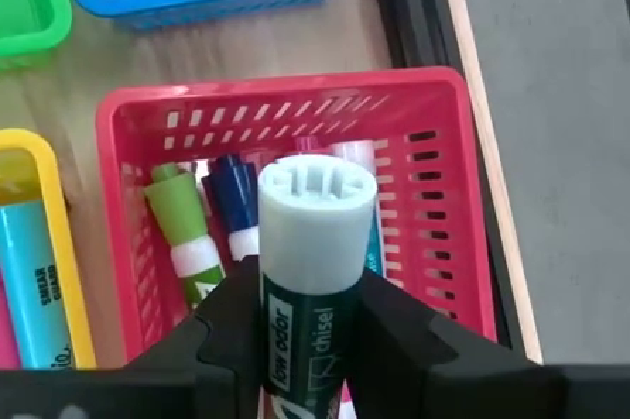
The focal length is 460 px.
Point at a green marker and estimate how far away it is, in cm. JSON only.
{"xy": [174, 201], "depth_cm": 16.0}
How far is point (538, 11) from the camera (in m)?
1.253
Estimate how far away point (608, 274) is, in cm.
128.3
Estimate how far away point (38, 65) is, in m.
0.165
